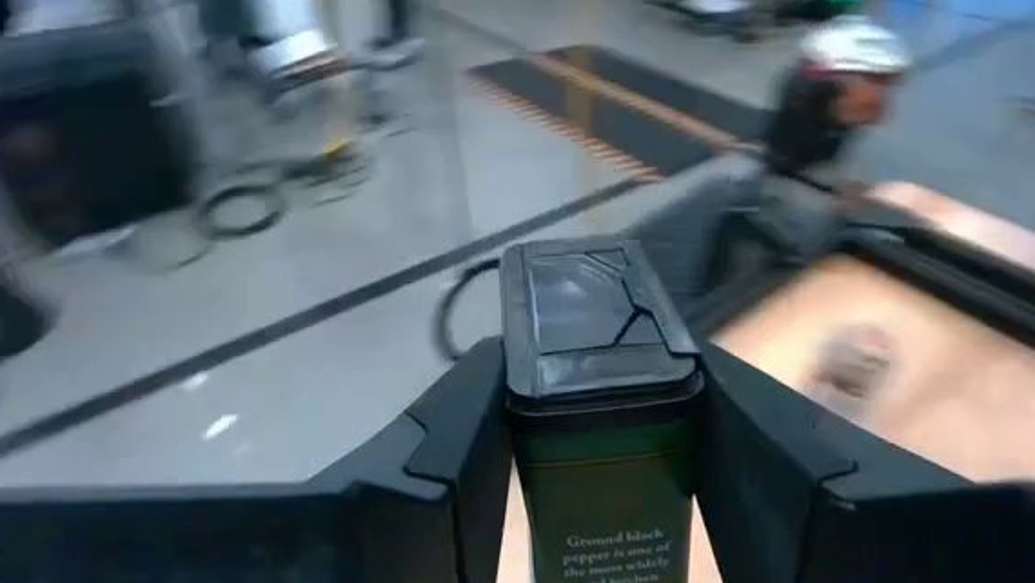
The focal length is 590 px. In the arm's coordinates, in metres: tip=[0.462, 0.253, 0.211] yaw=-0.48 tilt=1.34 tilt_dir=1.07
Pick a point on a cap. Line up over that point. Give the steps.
Cap: pixel (592, 320)
Going straight down, the gripper lands at: (585, 369)
Offset right in the picture ≈ 0.000 m
Offset up in the picture ≈ -0.004 m
Picture right, in the arm's axes = (cos(yaw), sin(yaw)) = (cos(-0.48), sin(-0.48)) = (0.887, -0.462)
Picture up, in the arm's axes = (-sin(yaw), cos(yaw)) = (0.462, 0.887)
Move = offset right · picture right + offset up · picture up = 0.000 · (0.887, -0.462) + (-0.004) · (0.462, 0.887) = (-0.002, -0.004) m
Goal = tip + move = (0.462, 0.253) + (-0.002, -0.004) = (0.460, 0.249) m
Distance to move = √((-0.002)² + (-0.004)²) = 0.004 m
Lined up already (within 0.02 m)? 0.004 < 0.02, so yes
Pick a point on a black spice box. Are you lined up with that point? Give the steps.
Black spice box: pixel (600, 391)
Going straight down, the gripper lands at: (585, 369)
Offset right in the picture ≈ -0.001 m
Offset up in the picture ≈ -0.020 m
Picture right, in the arm's axes = (cos(yaw), sin(yaw)) = (cos(-0.48), sin(-0.48)) = (0.887, -0.462)
Picture up, in the arm's axes = (-sin(yaw), cos(yaw)) = (0.462, 0.887)
Move = offset right · picture right + offset up · picture up = -0.001 · (0.887, -0.462) + (-0.020) · (0.462, 0.887) = (-0.010, -0.017) m
Goal = tip + move = (0.462, 0.253) + (-0.010, -0.017) = (0.452, 0.236) m
Distance to move = √((-0.010)² + (-0.017)²) = 0.01972 m
Lined up (within 0.02 m)? 0.01972 < 0.02, so yes
